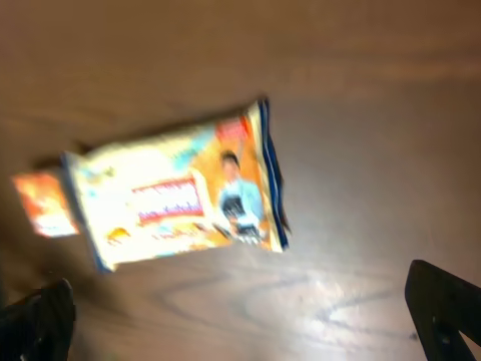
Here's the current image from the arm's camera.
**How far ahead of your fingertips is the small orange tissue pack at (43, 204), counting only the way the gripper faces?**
about 24.5 centimetres

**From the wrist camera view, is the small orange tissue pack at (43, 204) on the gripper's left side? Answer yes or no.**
yes

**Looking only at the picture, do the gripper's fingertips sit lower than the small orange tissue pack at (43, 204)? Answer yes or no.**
yes

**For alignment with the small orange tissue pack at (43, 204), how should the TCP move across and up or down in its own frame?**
21.2 centimetres left, 10.5 centimetres down

